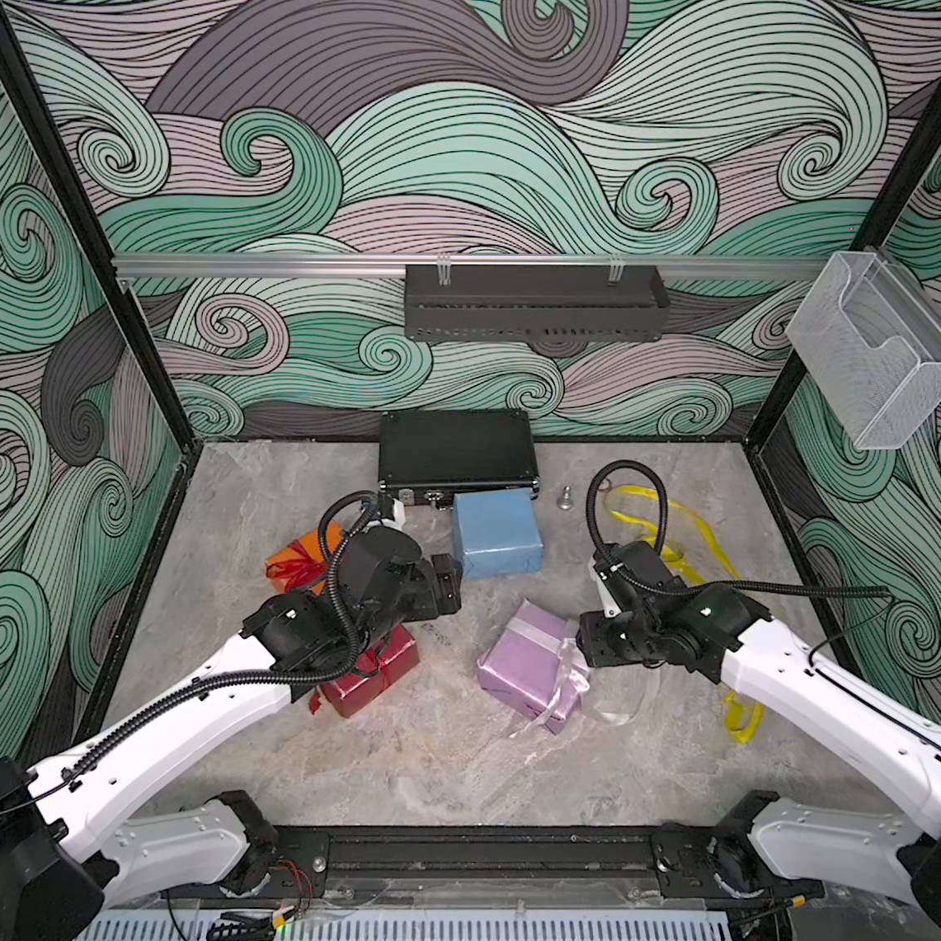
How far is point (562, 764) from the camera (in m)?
0.837
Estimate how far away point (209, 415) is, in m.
1.241
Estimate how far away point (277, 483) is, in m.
1.170
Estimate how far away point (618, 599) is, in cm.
64.5
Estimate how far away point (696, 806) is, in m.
0.800
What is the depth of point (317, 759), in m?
0.837
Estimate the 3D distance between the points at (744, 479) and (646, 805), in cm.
66.2
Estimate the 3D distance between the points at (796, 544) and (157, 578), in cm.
116.3
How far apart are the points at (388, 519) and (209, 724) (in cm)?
28.0
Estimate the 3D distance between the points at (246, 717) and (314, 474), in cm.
74.0
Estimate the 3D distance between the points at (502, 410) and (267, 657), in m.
0.836
